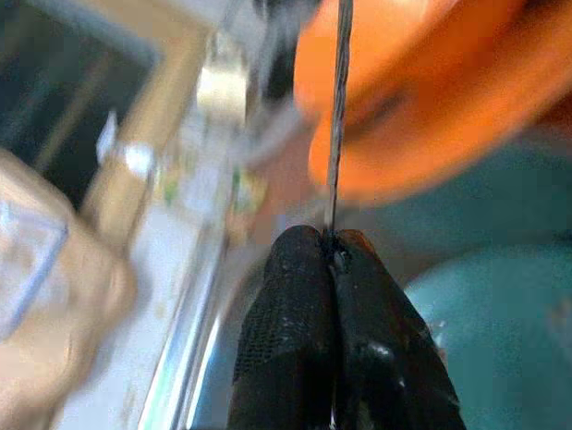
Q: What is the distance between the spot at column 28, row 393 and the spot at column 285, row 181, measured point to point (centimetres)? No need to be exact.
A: 33 cm
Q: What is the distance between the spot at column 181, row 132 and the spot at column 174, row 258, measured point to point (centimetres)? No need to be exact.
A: 20 cm
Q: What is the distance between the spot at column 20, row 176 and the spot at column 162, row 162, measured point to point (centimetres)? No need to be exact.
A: 20 cm
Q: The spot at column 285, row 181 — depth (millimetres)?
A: 411 mm
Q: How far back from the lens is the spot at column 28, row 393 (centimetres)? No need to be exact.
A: 37 cm
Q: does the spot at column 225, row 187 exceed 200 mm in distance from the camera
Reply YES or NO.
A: YES
